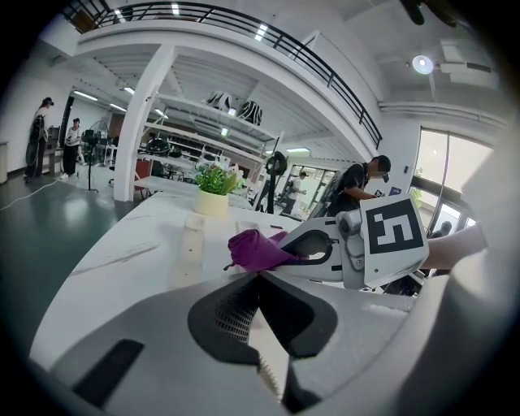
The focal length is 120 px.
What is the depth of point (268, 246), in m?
0.17
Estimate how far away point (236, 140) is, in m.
4.62
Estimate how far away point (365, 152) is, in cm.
225.7
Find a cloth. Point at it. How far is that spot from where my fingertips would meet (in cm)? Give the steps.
Where the fingertips would meet: pixel (266, 266), depth ≈ 11.0 cm
Cloth: pixel (255, 252), depth ≈ 16.6 cm
Forward = object depth - fingertip depth = 16.6 - 11.0 = 5.6 cm
Right of the fingertips ≈ -1.2 cm
Down from the fingertips ≈ 0.5 cm
Straight-line distance = √(forward² + right² + down²) = √(5.6² + (-1.2)² + 0.5²) = 5.7 cm
